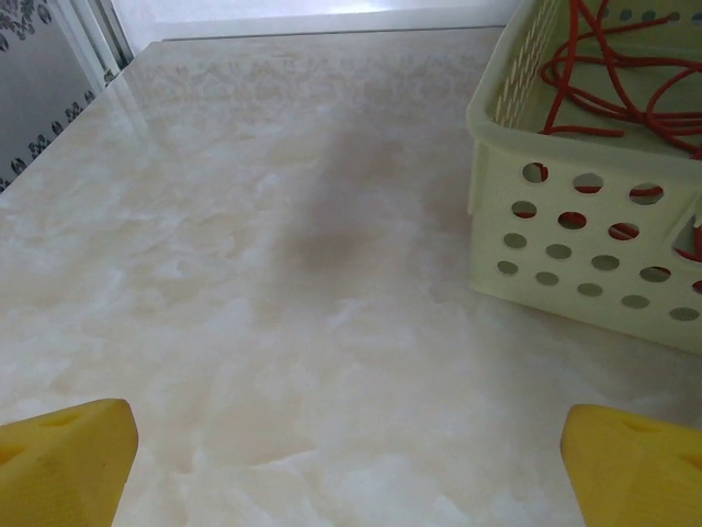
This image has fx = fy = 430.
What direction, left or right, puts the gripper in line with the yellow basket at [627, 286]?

right

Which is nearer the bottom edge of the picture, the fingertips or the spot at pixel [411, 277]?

the fingertips

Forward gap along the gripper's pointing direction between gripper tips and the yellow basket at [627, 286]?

~5.8 centimetres

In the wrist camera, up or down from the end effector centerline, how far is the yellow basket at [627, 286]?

up 0.3 centimetres

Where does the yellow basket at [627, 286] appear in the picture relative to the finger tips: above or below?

above

